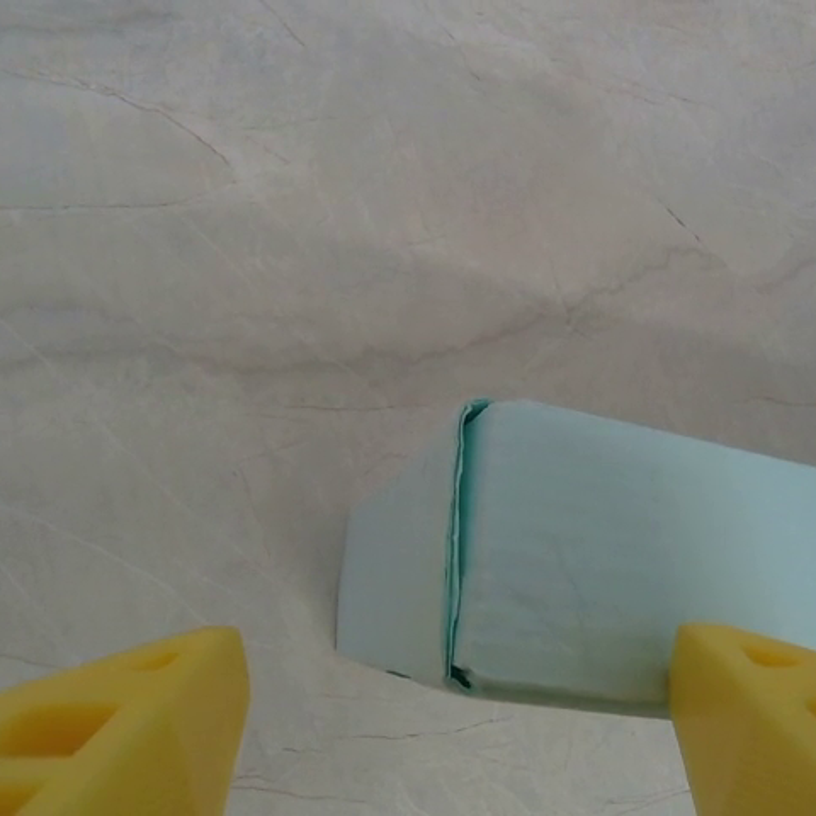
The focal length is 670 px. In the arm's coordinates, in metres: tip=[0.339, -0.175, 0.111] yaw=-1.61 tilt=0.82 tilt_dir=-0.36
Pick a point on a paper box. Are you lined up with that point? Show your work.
Paper box: pixel (531, 565)
Spot straight below the gripper: (456, 662)
Error right in the picture ≈ 0.008 m
Error up in the picture ≈ 0.012 m
Picture right, in the arm's axes = (cos(yaw), sin(yaw)) = (cos(-1.61), sin(-1.61)) = (-0.039, -0.999)
Picture up, in the arm's axes = (-sin(yaw), cos(yaw)) = (0.999, -0.039)
Move = error right × picture right + error up × picture up = 0.008 × (-0.039, -0.999) + 0.012 × (0.999, -0.039) = (0.012, -0.008) m
Goal = tip + move = (0.339, -0.175) + (0.012, -0.008) = (0.351, -0.183) m
Length of the move = √(0.012² + (-0.008)²) = 0.014 m
Lined up (within 0.02 m)? 0.014 < 0.02, so yes
